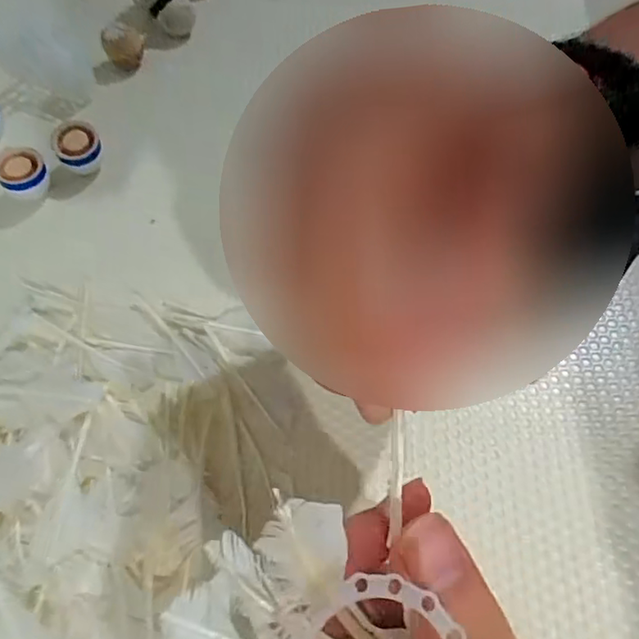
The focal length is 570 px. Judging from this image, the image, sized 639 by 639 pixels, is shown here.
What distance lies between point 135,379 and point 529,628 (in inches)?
7.81

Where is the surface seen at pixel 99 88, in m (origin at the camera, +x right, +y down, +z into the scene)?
(-0.145, -0.152, 0.373)

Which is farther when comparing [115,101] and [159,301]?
[115,101]

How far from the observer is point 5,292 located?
29.6cm

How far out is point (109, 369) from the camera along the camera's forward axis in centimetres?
27.3

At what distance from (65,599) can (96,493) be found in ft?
0.136

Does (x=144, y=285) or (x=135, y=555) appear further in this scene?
(x=144, y=285)

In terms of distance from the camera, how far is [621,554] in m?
0.234

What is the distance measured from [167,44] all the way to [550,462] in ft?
1.167

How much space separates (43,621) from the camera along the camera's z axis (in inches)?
8.24

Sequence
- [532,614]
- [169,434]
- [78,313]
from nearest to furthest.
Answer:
1. [532,614]
2. [169,434]
3. [78,313]

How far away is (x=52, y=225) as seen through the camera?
0.320 m

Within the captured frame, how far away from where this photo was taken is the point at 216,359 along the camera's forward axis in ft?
0.901

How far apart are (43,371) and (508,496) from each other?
21.8cm

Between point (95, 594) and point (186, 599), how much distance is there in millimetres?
35

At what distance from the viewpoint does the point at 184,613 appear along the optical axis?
0.214 metres

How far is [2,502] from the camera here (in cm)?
23.3

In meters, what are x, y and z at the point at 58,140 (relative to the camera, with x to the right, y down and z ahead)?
(-0.151, -0.104, 0.327)

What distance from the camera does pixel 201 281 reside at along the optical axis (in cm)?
30.2

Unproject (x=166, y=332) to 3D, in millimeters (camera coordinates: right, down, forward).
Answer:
(-77, 6, 287)

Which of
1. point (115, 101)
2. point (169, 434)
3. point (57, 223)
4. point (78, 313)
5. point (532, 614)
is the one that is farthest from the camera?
point (115, 101)

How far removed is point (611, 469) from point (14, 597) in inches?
9.81
